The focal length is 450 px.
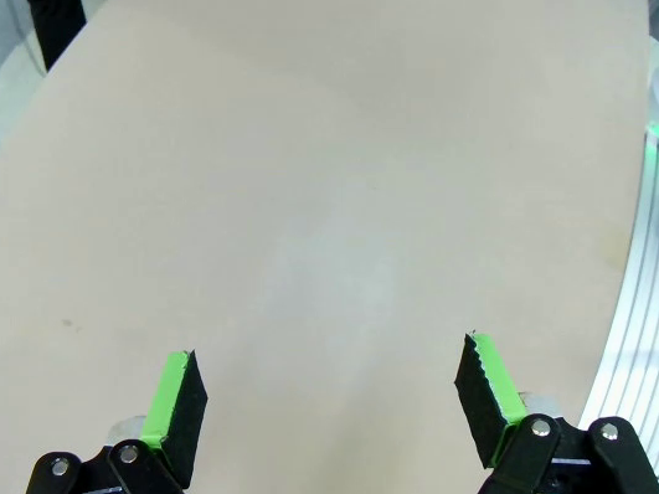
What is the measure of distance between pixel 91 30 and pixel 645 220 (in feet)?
2.565

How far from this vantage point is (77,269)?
341 mm

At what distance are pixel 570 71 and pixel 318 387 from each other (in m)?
0.426

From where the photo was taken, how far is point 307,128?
387mm

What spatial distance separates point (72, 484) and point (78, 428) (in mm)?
293

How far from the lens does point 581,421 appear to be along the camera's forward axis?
0.483m

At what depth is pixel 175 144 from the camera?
14.77 inches

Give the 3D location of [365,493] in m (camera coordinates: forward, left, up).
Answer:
(0.315, -0.030, -0.192)

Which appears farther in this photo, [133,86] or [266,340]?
[133,86]

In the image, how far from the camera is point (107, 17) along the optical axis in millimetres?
408

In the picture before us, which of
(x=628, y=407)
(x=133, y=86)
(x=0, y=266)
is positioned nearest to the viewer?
(x=0, y=266)

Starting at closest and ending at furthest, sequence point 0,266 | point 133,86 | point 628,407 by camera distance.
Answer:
point 0,266 → point 133,86 → point 628,407

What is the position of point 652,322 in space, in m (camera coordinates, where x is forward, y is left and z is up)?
(0.525, -0.466, -0.108)

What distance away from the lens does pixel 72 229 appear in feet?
1.146

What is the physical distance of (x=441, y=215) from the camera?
14.79 inches

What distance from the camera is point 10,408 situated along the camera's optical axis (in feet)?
1.001

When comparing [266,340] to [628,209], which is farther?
[628,209]

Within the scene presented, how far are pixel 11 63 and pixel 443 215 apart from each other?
1.846 meters

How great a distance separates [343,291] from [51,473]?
0.286 m

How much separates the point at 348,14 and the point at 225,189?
0.749 ft

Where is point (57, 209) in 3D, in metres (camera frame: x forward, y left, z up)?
(0.352, 0.244, 0.034)

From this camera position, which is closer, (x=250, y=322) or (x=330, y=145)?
(x=250, y=322)

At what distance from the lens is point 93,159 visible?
0.367m
